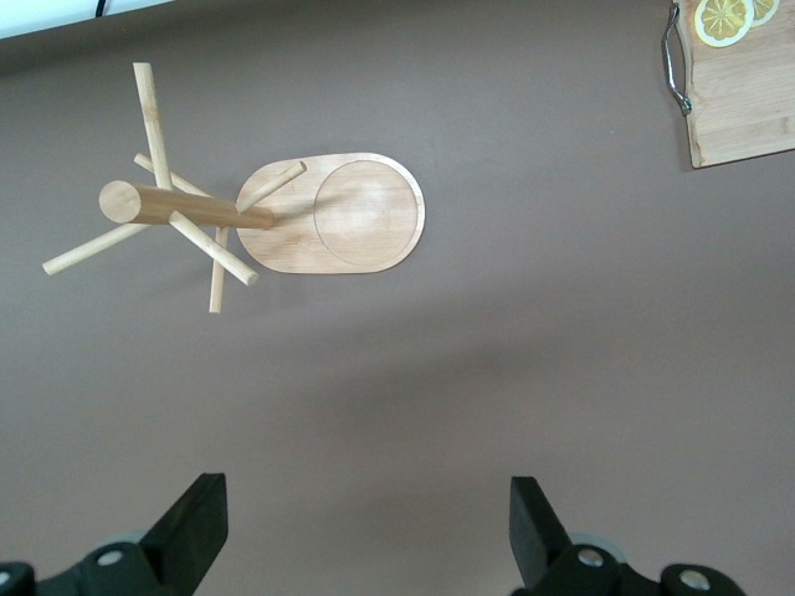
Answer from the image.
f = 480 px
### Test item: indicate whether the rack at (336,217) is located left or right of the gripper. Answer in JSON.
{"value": "left"}

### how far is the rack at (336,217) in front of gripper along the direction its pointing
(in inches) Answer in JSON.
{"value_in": 16.0}

